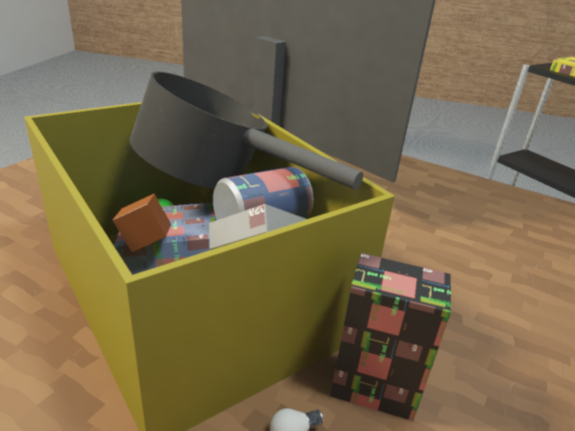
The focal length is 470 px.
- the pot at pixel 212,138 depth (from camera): 0.593 metres
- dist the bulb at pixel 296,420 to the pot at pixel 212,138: 0.342 metres
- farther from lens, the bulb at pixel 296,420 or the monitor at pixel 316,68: The monitor
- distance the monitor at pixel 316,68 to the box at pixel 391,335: 0.546 metres
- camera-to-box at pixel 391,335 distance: 0.481 metres
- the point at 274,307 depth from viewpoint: 0.491 metres
